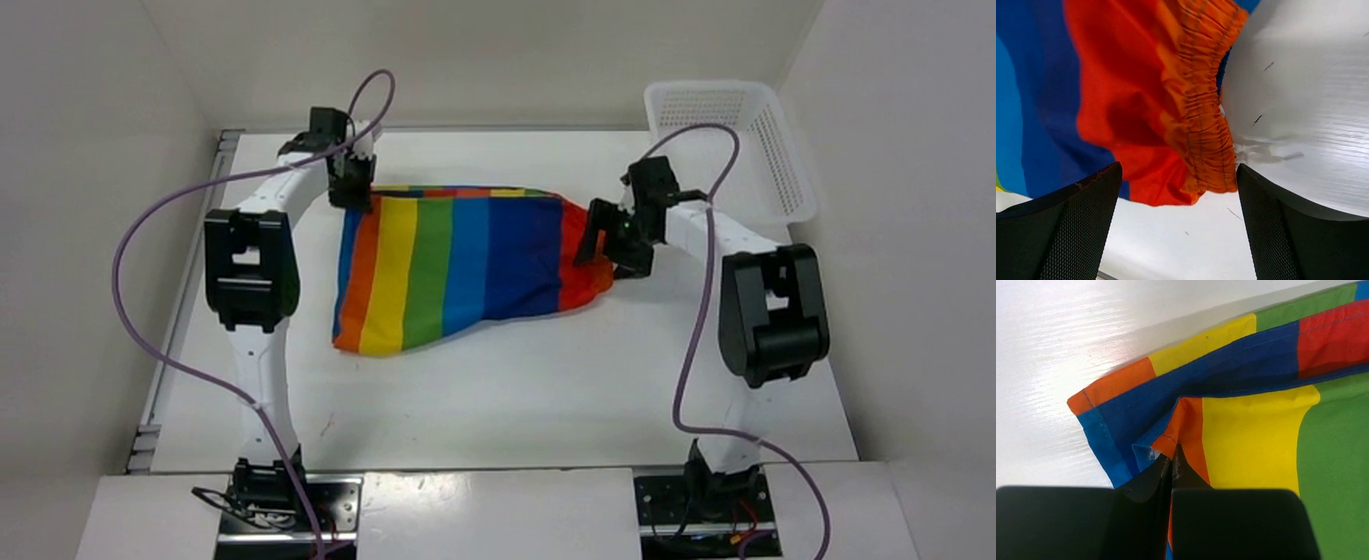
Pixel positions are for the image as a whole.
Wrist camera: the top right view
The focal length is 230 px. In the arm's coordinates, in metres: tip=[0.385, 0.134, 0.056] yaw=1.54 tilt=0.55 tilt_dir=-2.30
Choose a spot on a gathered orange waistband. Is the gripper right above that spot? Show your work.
Gathered orange waistband: pixel (1206, 104)
Going straight down, the gripper lands at: (1181, 164)
Gap right in the image ≈ 0.014 m
Gap up in the image ≈ 0.042 m
Image right, in the arm's axes = (cos(yaw), sin(yaw)) = (cos(1.54), sin(1.54)) = (0.031, 1.000)
Image up, in the arm's axes = (-sin(yaw), cos(yaw)) = (-1.000, 0.031)
Move = gap right * image right + gap up * image up = 0.014 * (0.031, 1.000) + 0.042 * (-1.000, 0.031) = (-0.042, 0.015) m
Goal = tip + move = (0.385, 0.134) + (-0.042, 0.015) = (0.343, 0.149) m
Distance to move = sqrt((-0.042)^2 + 0.015^2) = 0.045 m
Lined up (within 0.02 m)? 0.045 >= 0.02, so no
